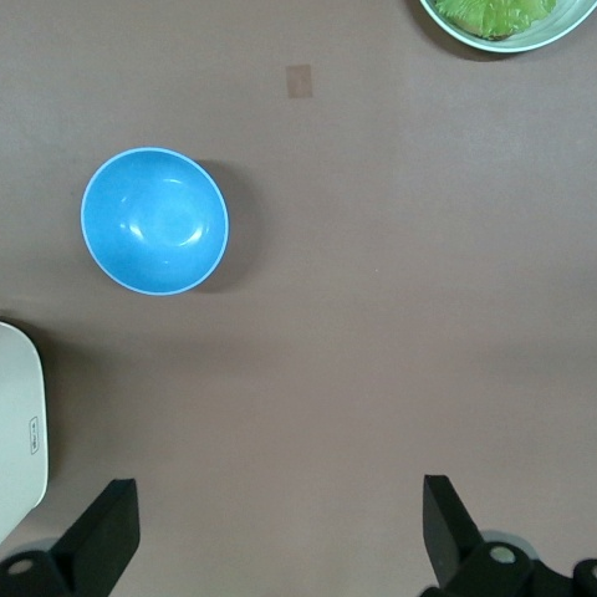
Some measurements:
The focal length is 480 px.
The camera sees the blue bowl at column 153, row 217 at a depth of 48.3 centimetres.
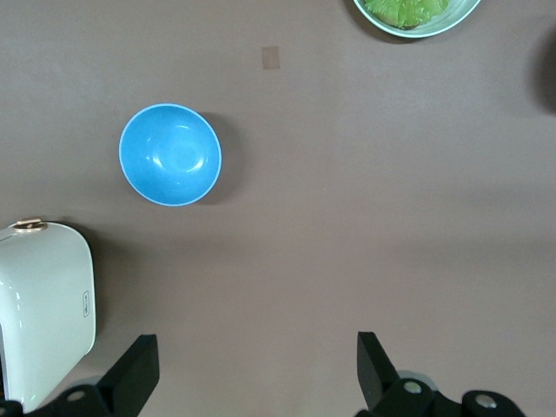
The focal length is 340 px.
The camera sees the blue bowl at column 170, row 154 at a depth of 48.7 centimetres.
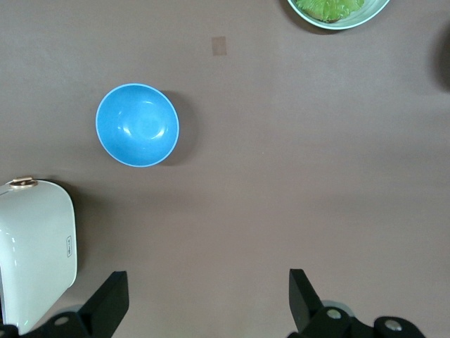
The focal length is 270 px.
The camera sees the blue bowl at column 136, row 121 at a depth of 48.3 centimetres.
